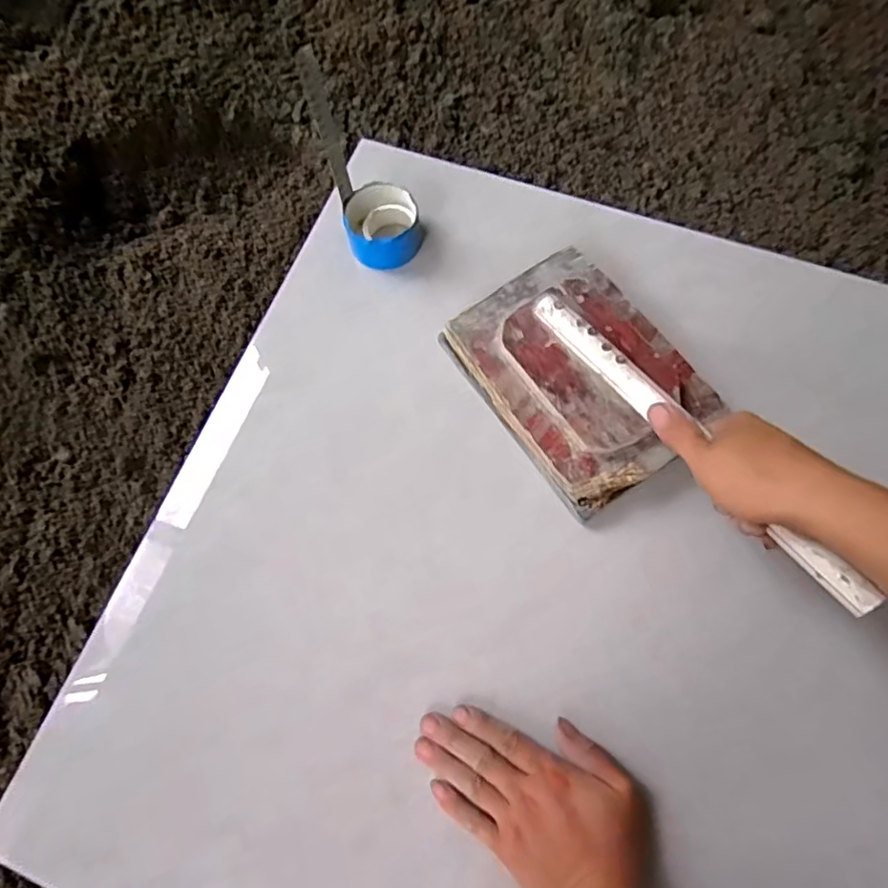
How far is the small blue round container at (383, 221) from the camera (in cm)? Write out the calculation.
Edges: (383, 183), (383, 271)
Real size: about 9.1 cm
Size in the image = 271 - 183 = 88 px
Focal length: about 580 px
Distance from the camera = focal length * real size / size in the image = 580 * 9.1 / 88 = 60.0 cm
